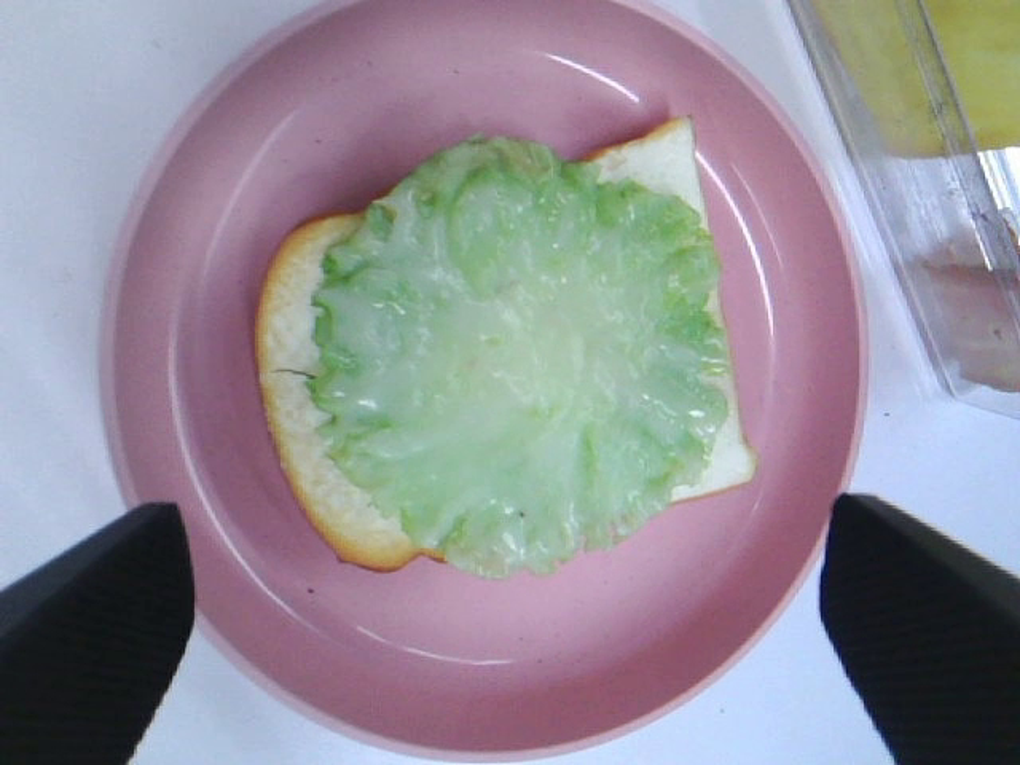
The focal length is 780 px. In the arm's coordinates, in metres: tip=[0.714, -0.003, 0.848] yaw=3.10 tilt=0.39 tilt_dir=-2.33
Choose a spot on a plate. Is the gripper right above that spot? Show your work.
Plate: at (426, 660)
Spot straight below the gripper: (412, 444)
Error right in the picture ≈ 0.009 m
Error up in the picture ≈ -0.067 m
Picture right, in the arm's axes = (cos(yaw), sin(yaw)) = (cos(3.10), sin(3.10)) = (-0.999, 0.042)
Picture up, in the arm's axes = (-sin(yaw), cos(yaw)) = (-0.042, -0.999)
Move = error right × picture right + error up × picture up = 0.009 × (-0.999, 0.042) + (-0.067) × (-0.042, -0.999) = (-0.006, 0.067) m
Goal = tip + move = (0.714, -0.003) + (-0.006, 0.067) = (0.708, 0.064) m
Length of the move = √((-0.006)² + 0.067²) = 0.067 m
Lined up (within 0.02 m)? 0.067 ≥ 0.02, so no
